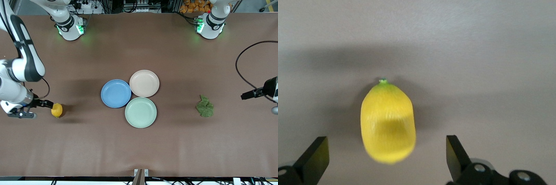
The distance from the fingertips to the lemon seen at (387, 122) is 30 millimetres.
